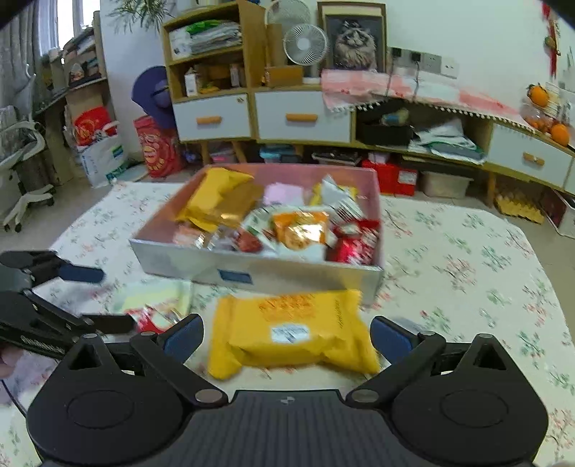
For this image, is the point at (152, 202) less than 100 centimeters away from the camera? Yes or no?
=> Yes
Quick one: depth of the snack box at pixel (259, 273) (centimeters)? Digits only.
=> 22.3
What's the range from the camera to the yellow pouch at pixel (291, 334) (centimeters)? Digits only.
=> 16.2
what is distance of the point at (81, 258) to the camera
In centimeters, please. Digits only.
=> 30.8
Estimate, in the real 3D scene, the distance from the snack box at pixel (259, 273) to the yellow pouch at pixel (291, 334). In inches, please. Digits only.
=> 3.0
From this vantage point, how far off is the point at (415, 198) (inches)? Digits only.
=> 37.9
